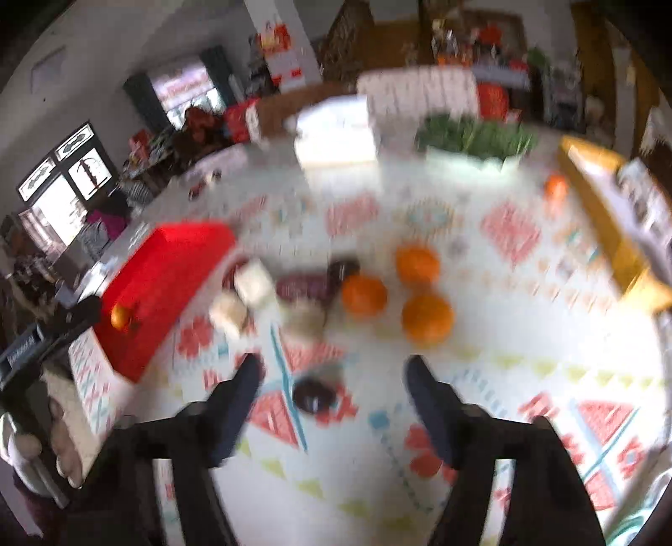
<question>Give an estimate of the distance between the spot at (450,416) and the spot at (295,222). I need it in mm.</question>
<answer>295 mm</answer>
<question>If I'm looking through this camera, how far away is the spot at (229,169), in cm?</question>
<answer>61.4 cm</answer>
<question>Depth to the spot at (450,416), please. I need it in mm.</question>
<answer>71 mm</answer>
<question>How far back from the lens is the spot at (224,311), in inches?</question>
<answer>8.2 in</answer>
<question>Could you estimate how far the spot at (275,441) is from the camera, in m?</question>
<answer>0.156 m</answer>
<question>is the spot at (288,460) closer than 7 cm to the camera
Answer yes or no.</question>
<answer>no</answer>
